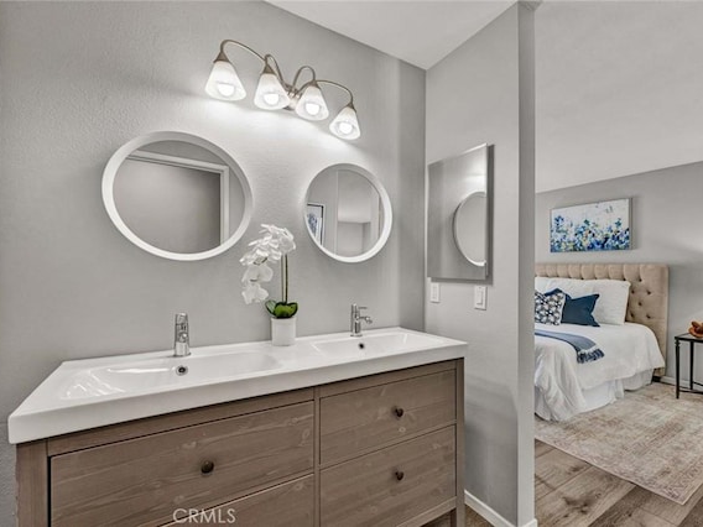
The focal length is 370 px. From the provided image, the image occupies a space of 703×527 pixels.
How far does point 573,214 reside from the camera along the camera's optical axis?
15.2 feet

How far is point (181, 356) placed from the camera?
4.70 feet

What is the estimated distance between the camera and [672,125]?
9.29 feet

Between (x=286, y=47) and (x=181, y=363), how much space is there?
1.50m

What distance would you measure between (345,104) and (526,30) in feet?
3.00

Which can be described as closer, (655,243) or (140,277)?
(140,277)

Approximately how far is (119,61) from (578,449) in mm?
3270

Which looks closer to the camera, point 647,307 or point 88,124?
point 88,124

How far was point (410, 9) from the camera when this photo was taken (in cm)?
173

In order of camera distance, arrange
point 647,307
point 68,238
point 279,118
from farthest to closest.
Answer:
1. point 647,307
2. point 279,118
3. point 68,238

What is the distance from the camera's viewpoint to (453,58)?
6.64ft

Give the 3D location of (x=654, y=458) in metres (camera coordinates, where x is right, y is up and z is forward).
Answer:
(1.94, -1.25, 2.28)

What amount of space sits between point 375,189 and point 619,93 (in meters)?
1.83

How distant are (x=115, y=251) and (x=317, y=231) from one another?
2.79 feet

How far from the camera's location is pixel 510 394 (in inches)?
66.1

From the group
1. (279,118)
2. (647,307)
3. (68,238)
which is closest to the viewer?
(68,238)

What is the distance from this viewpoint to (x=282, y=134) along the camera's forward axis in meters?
1.77

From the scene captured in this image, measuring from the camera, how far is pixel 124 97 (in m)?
1.46

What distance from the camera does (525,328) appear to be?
5.45 feet

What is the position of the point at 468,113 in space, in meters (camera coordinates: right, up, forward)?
(0.62, 0.79, 1.92)

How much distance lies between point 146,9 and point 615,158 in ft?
13.5

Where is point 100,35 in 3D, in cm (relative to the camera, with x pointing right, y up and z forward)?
(-94, 86, 143)

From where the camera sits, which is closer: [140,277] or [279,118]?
[140,277]
